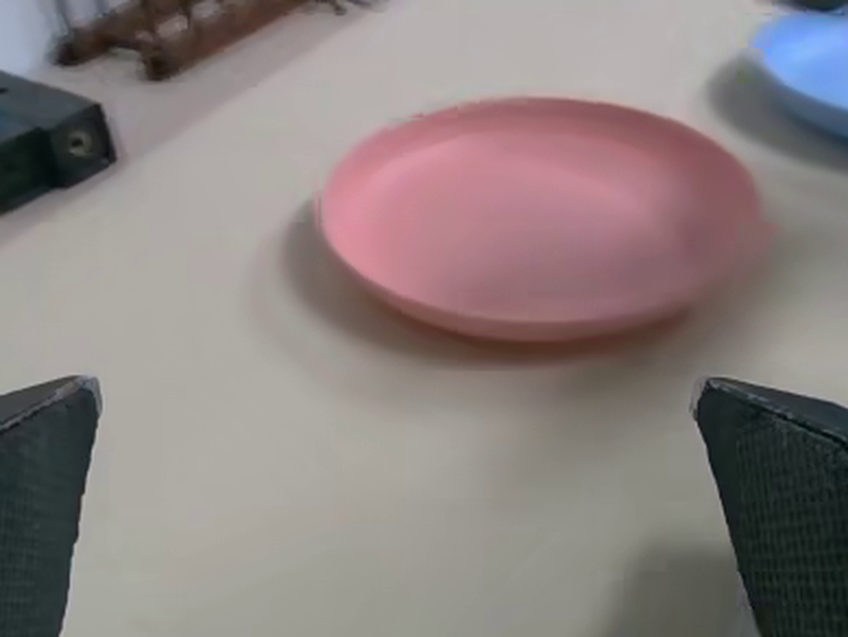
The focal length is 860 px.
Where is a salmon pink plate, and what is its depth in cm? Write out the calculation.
Location: (515, 219)
Opposite edges: (319, 220), (764, 220)
Size in the image = 764 - 319 = 445 px
True size ≈ 18.8 cm
Distance = focal length * true size / size in the image = 860 * 18.8 / 445 = 36.3 cm
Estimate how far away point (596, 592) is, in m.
0.241
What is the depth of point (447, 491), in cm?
27.9
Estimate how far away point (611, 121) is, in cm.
43.1
